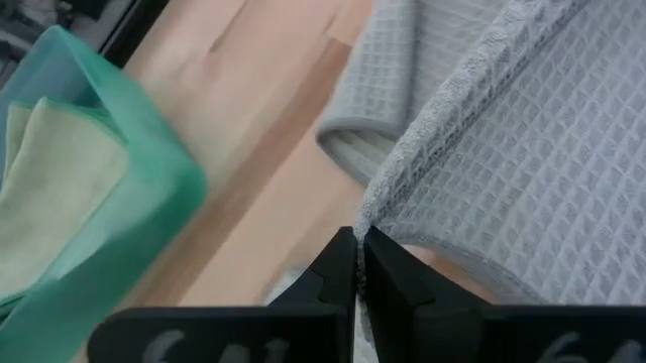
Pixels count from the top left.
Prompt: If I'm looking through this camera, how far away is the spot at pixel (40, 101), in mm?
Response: 271 millimetres or so.

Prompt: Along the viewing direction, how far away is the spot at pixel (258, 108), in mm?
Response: Somewhere near 237 millimetres.

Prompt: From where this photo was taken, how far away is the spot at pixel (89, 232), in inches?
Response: Roughly 7.5 inches.

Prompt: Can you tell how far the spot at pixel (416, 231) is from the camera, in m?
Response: The depth is 0.119 metres.

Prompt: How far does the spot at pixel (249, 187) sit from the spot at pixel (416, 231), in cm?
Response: 13.5 centimetres or so.

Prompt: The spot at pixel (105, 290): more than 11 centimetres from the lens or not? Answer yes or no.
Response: Yes.

